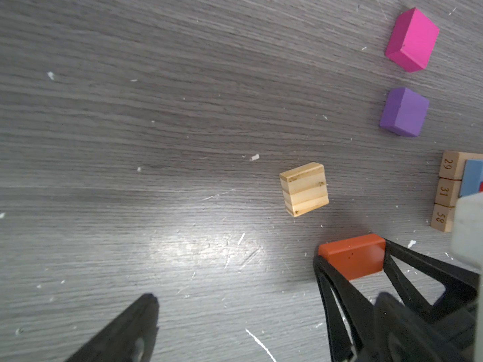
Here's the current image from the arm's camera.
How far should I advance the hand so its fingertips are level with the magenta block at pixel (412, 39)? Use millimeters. 129 mm
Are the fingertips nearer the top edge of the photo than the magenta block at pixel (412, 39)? no
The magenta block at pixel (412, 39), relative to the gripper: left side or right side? right
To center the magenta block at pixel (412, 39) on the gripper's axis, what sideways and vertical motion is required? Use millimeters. 113 mm to the right, 99 mm up
